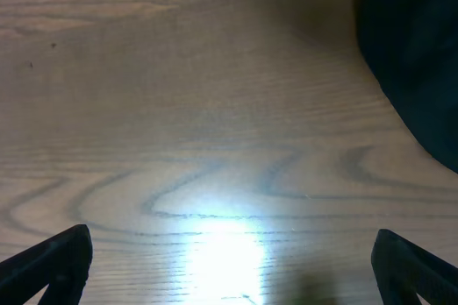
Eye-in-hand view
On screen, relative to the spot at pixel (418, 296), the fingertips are higher.
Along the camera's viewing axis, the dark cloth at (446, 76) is 10.5 inches out.
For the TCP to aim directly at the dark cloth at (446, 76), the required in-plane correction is 7.9 inches to the right and 0.8 inches up.
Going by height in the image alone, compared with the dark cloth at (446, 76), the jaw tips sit lower.
